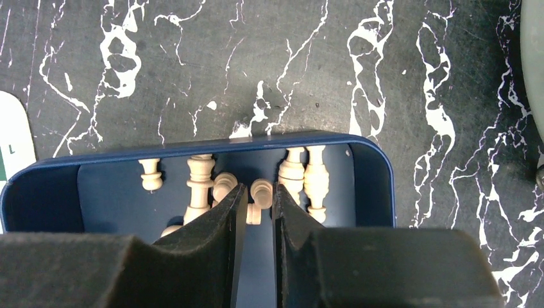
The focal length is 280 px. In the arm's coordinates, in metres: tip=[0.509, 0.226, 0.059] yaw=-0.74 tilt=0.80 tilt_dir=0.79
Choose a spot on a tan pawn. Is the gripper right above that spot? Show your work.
Tan pawn: pixel (291, 168)
Where the gripper would land: (257, 181)
Offset right in the picture: about 0.021 m
Offset up in the picture: about 0.008 m
Picture right, in the arm's axes = (cos(yaw), sin(yaw)) = (cos(-0.74), sin(-0.74)) = (0.738, -0.674)
Picture up, in the arm's axes = (-sin(yaw), cos(yaw)) = (0.674, 0.738)
Move = offset right * picture right + offset up * picture up = 0.021 * (0.738, -0.674) + 0.008 * (0.674, 0.738) = (0.021, -0.008) m
Target = tip + move = (0.509, 0.226) + (0.021, -0.008) = (0.530, 0.218) m
Length of the move = sqrt(0.021^2 + (-0.008)^2) = 0.022 m
Lined up (within 0.02 m)? 0.022 >= 0.02, so no
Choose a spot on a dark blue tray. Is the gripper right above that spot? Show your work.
Dark blue tray: pixel (76, 194)
Where the gripper would land: (257, 181)
Offset right in the picture: about -0.116 m
Offset up in the picture: about -0.008 m
Picture right, in the arm's axes = (cos(yaw), sin(yaw)) = (cos(-0.74), sin(-0.74)) = (0.738, -0.674)
Picture up, in the arm's axes = (-sin(yaw), cos(yaw)) = (0.674, 0.738)
Move = offset right * picture right + offset up * picture up = -0.116 * (0.738, -0.674) + (-0.008) * (0.674, 0.738) = (-0.091, 0.072) m
Target = tip + move = (0.509, 0.226) + (-0.091, 0.072) = (0.418, 0.298) m
Length of the move = sqrt((-0.091)^2 + 0.072^2) = 0.116 m
Lined up (within 0.02 m)? 0.116 >= 0.02, so no
